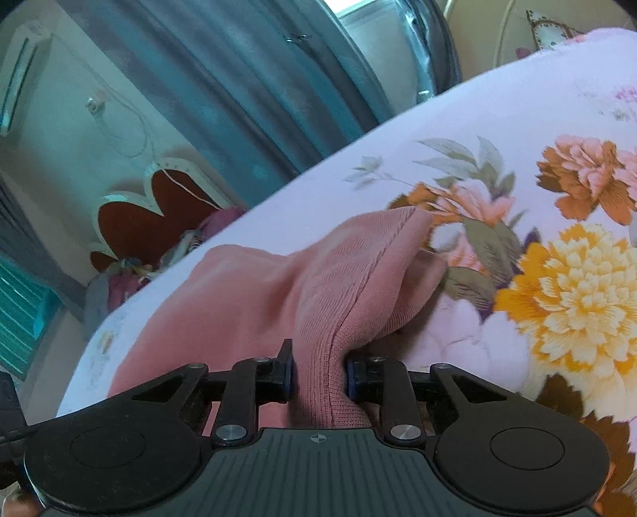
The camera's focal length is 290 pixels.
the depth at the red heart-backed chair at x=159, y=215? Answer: 156.7 cm
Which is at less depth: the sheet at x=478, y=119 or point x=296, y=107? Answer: the sheet at x=478, y=119
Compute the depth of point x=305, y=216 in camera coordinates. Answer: 37.8 cm
